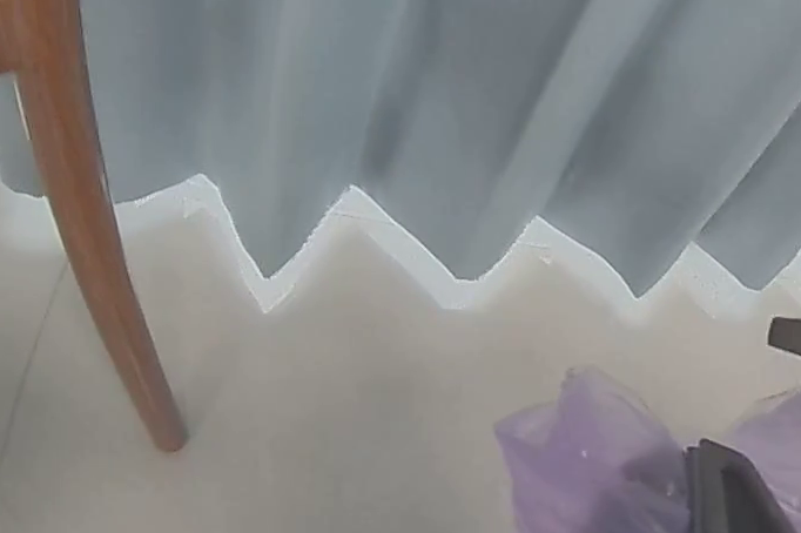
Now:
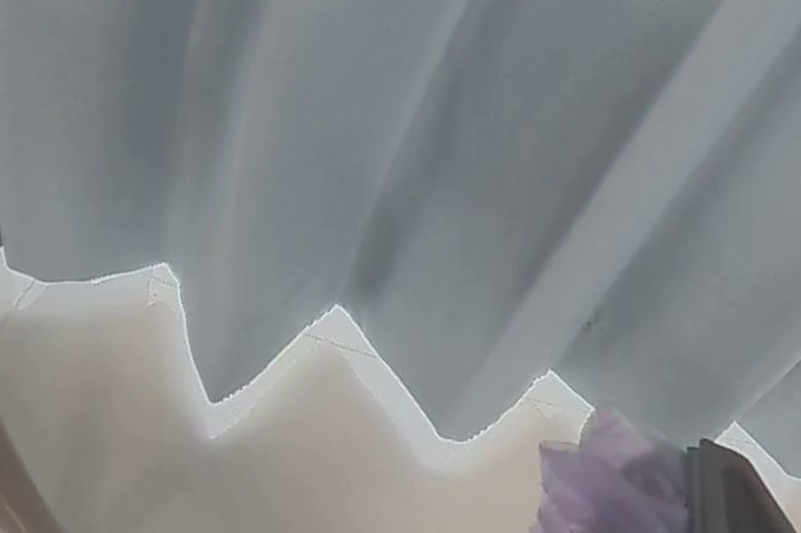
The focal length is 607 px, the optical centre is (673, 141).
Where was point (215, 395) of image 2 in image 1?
[267, 271]
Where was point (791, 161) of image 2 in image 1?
[716, 20]
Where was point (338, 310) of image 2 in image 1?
[355, 190]
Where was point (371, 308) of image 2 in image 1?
[383, 183]
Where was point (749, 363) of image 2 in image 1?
[699, 190]
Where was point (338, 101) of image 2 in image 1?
[346, 13]
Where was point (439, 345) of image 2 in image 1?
[445, 203]
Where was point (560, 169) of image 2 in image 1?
[528, 44]
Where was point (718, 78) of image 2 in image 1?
out of view
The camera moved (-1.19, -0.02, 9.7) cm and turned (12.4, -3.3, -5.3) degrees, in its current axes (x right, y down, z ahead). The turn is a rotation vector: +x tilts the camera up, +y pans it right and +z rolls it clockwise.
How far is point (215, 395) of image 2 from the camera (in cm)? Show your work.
Same point in image 1: (267, 271)
Lens distortion: too large to triangulate
Estimated depth ~ 33.9 cm
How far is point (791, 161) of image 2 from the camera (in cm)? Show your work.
Same point in image 1: (716, 20)
Lens distortion: small
Corrected for the turn = (716, 20) rotated by (-12.4, 3.3, 5.3) degrees = (755, 158)
Parallax in x = 755 - 791 = -36 px
Pixels from centre = 755 - 673 = 82 px
Depth = (focal length * move right - pixels from centre * move ahead) / parallax = (607 * (-1.19) - 82 * 9.7) / (-36) = (-722.33 - 795.4) / (-36) = -1517.73 / (-36) = 42.2 cm
